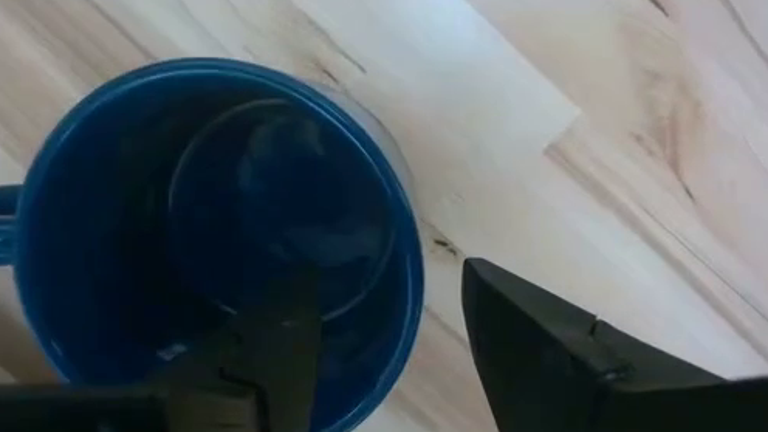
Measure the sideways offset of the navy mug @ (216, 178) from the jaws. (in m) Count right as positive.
-0.059
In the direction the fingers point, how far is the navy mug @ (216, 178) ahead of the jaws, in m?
0.085
